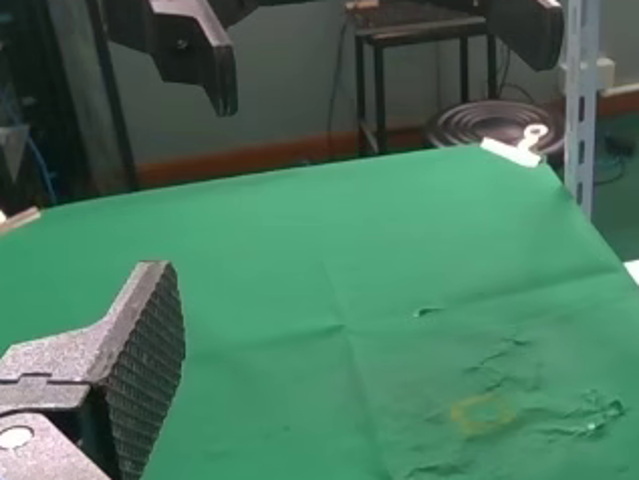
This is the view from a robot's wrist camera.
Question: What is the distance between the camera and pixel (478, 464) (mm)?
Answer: Pixel (478, 464) sits about 583 millimetres away.

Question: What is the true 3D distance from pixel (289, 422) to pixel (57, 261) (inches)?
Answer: My estimate is 13.1 inches.

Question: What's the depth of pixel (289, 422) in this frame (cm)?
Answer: Looks like 63.9 centimetres.

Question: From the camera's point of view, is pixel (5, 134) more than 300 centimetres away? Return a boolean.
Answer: false

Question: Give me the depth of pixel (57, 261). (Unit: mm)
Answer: Depth: 859 millimetres.

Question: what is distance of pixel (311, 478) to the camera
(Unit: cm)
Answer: Its depth is about 59.0 centimetres.

